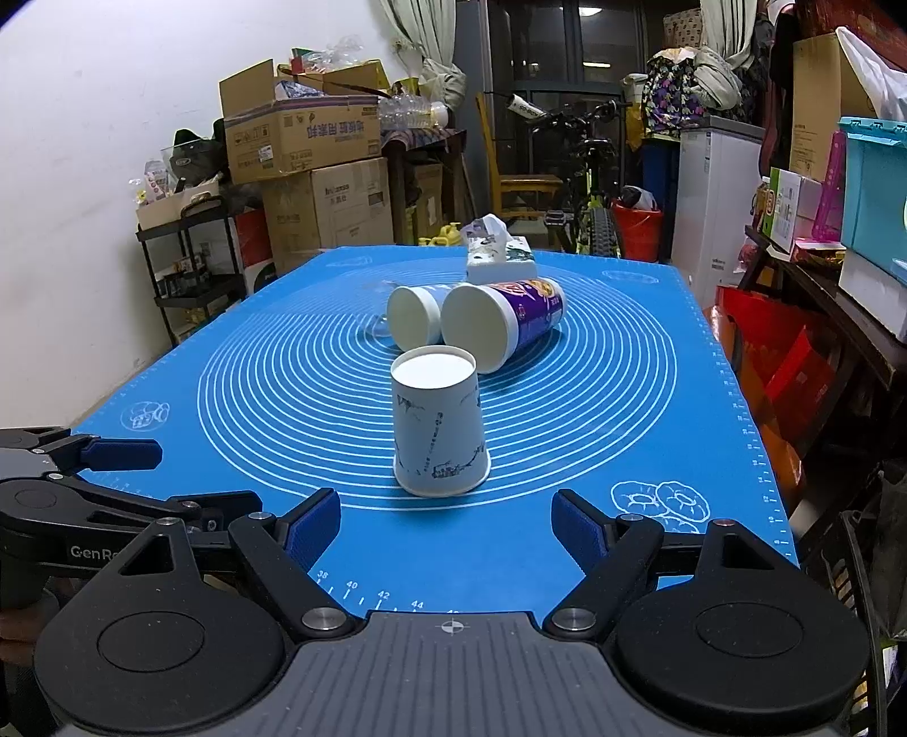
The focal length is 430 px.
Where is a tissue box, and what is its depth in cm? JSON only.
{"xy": [492, 262], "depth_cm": 51.6}
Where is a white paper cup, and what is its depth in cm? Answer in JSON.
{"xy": [414, 308], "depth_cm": 40.1}
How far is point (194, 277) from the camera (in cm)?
116.4
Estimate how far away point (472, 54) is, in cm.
188.0
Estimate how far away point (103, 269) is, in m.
1.026
